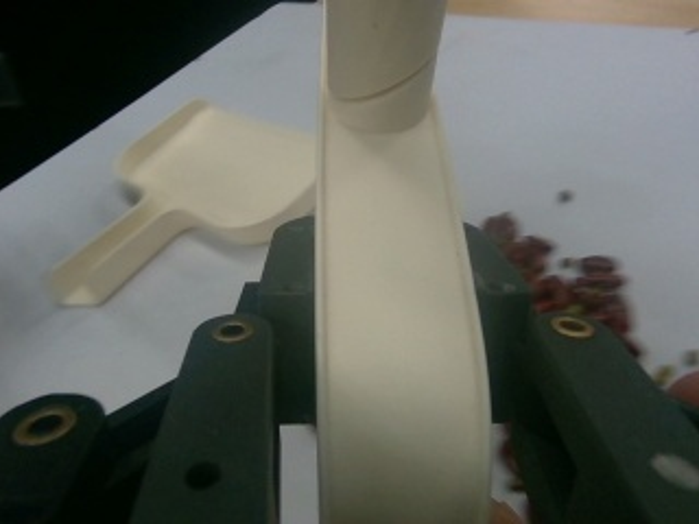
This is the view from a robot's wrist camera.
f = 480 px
Camera distance of pixel (610,245)? Measure in millimeters. Leave out the unit. 213
How far does the camera sit from pixel (73,267)? Measure in millimeters. Leave out the unit. 266
Compared with pixel (512,300), is pixel (470,138) farther from the camera? Return a boolean. true
Range to pixel (494,105)? Measure in millimeters. Leave out the unit. 304
Who's farther from the camera here, pixel (595,57) or pixel (676,370)? pixel (595,57)
Estimate, in the real 3D scene, the distance from pixel (494,105) to pixel (610,245). Measure in millimeters. Leave out the unit. 131
